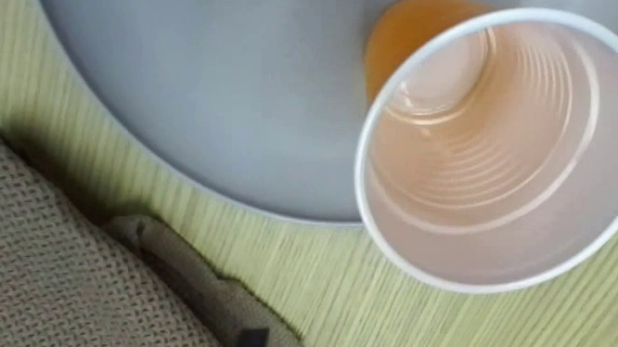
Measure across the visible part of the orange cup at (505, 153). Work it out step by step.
True size ≈ 9.1 cm
Opposite edges: (494, 292), (518, 8)
Size in pixels = √((518 - 494)² + (292 - 8)²) = 285 px
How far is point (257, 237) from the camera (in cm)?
35.2
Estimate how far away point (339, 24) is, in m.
0.29
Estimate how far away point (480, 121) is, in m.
0.29
